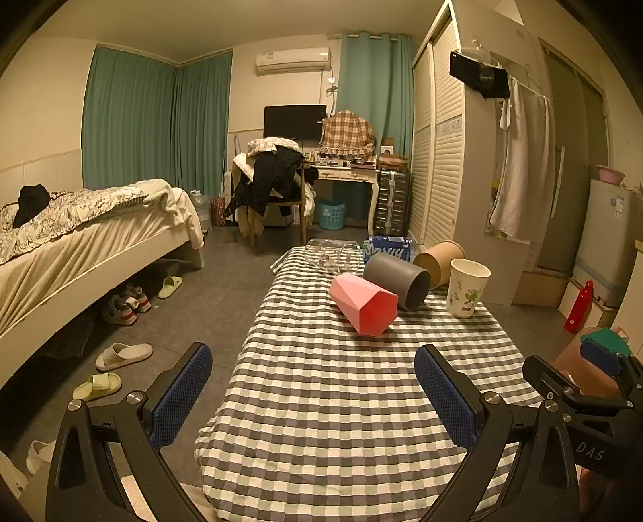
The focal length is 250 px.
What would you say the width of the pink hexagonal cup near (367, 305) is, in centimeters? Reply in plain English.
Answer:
Something like 5.8 cm.
